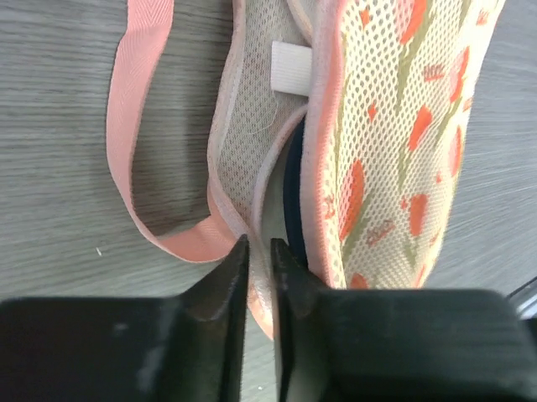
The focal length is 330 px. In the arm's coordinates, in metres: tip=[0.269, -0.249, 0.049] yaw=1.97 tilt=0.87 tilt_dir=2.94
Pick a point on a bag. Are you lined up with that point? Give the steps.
Bag: pixel (358, 186)
Spot straight below the gripper: (261, 243)
Error right in the image ≈ 0.028 m
Error up in the image ≈ 0.027 m
Image right, in the arm's axes = (cos(yaw), sin(yaw)) = (cos(1.97), sin(1.97)) = (-0.389, 0.921)
Image up, in the arm's axes = (-sin(yaw), cos(yaw)) = (-0.921, -0.389)
Move = error right · image right + error up · image up = 0.028 · (-0.389, 0.921) + 0.027 · (-0.921, -0.389) = (-0.036, 0.015) m
Goal = tip + move = (0.269, -0.249) + (-0.036, 0.015) = (0.233, -0.234) m
Distance to move = √((-0.036)² + 0.015²) = 0.039 m
Lined up (within 0.02 m)? 0.039 ≥ 0.02, so no
